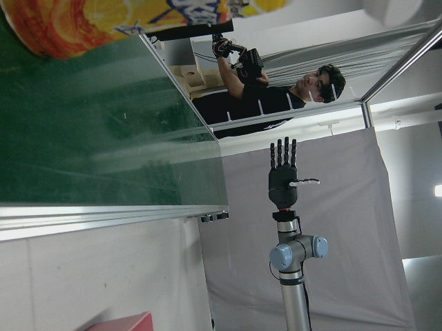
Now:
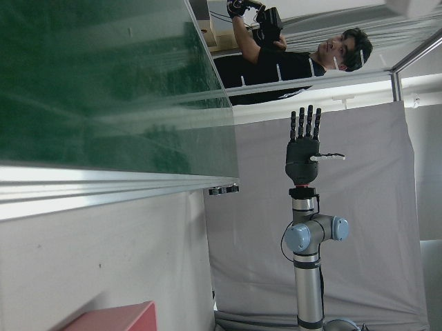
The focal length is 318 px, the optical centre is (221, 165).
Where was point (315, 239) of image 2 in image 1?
[298, 257]
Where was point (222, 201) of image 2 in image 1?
[215, 228]
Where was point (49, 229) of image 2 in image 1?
[65, 255]
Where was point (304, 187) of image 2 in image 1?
[286, 211]
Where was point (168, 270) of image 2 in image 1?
[166, 293]
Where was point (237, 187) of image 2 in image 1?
[227, 214]
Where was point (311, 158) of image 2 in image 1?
[290, 184]
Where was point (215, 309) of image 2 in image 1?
out of view
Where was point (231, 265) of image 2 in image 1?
[227, 289]
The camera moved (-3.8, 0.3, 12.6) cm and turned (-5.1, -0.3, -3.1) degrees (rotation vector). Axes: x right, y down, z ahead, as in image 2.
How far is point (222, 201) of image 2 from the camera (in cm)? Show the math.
Match in image 1: (215, 228)
Lens distortion: small
Corrected for the turn = (215, 228) rotated by (5.1, 0.3, 3.1) degrees = (214, 199)
Shift in x = 214 - 222 = -8 px, too small to triangulate
Estimated depth: about 151.4 cm
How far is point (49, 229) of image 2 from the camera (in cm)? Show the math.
Match in image 1: (65, 255)
Lens distortion: small
Corrected for the turn = (65, 255) rotated by (5.1, 0.3, 3.1) degrees = (66, 217)
Shift in x = 66 - 49 = 17 px
Pixels from centre = 66 - 221 = -155 px
Depth = (focal length * move right - pixels from centre * move ahead) / shift = (318 * (-3.8) - (-155) * 12.6) / 17 = (-1208.4 - (-1953)) / 17 = 744.6 / 17 = 43.8 cm
